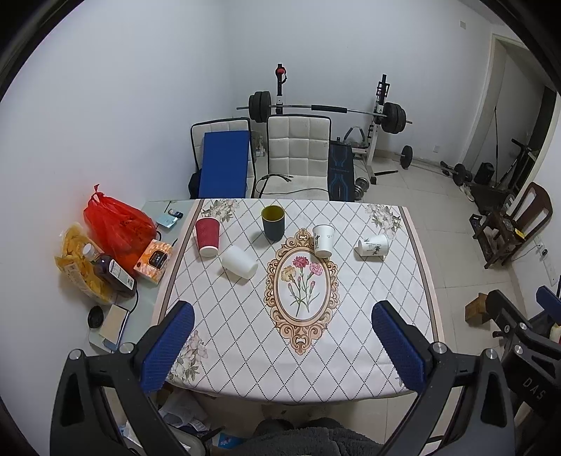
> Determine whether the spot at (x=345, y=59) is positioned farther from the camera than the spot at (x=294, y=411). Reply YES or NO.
YES
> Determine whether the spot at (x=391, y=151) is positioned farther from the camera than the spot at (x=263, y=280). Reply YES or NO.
YES
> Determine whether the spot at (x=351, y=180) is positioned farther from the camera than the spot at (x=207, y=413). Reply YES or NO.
YES
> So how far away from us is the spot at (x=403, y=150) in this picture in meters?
I'd estimate 2.21 m.
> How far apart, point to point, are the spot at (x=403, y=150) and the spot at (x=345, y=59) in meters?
It's about 1.31 m.
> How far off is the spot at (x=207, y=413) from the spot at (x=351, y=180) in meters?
Roughly 2.04 m.
